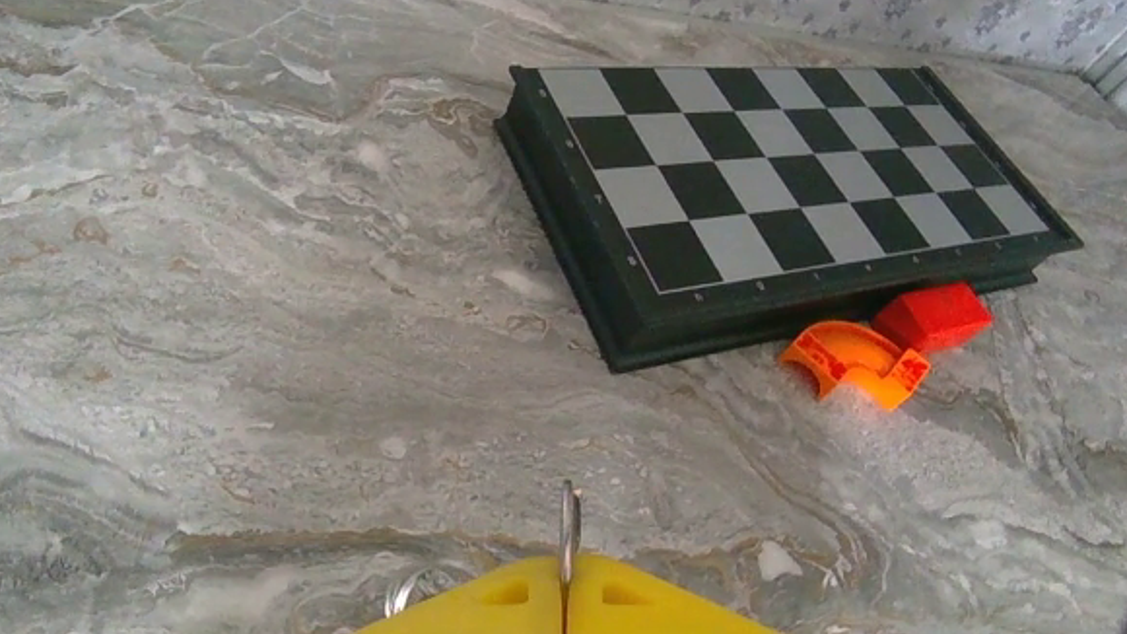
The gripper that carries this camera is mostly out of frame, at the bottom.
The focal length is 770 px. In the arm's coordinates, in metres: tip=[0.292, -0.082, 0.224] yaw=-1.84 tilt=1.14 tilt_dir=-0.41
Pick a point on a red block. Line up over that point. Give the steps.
Red block: pixel (943, 316)
Where the gripper would land: below the image
Gap right in the image ≈ 0.285 m
Gap up in the image ≈ 0.244 m
Image right, in the arm's axes = (cos(yaw), sin(yaw)) = (cos(-1.84), sin(-1.84)) = (-0.266, -0.964)
Image up, in the arm's axes = (-sin(yaw), cos(yaw)) = (0.964, -0.266)
Move = gap right × image right + gap up × image up = 0.285 × (-0.266, -0.964) + 0.244 × (0.964, -0.266) = (0.159, -0.340) m
Goal = tip + move = (0.292, -0.082) + (0.159, -0.340) = (0.451, -0.422) m
Length of the move = √(0.159² + (-0.340)²) = 0.375 m
Lined up already (within 0.02 m)? 0.375 ≥ 0.02, so no
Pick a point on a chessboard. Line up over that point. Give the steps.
Chessboard: pixel (727, 207)
Where the gripper would land: below the image
Gap right in the image ≈ 0.145 m
Gap up in the image ≈ 0.275 m
Image right, in the arm's axes = (cos(yaw), sin(yaw)) = (cos(-1.84), sin(-1.84)) = (-0.266, -0.964)
Image up, in the arm's axes = (-sin(yaw), cos(yaw)) = (0.964, -0.266)
Move = gap right × image right + gap up × image up = 0.145 × (-0.266, -0.964) + 0.275 × (0.964, -0.266) = (0.227, -0.213) m
Goal = tip + move = (0.292, -0.082) + (0.227, -0.213) = (0.519, -0.295) m
Length of the move = √(0.227² + (-0.213)²) = 0.311 m
Lined up already (within 0.02 m)? 0.311 ≥ 0.02, so no
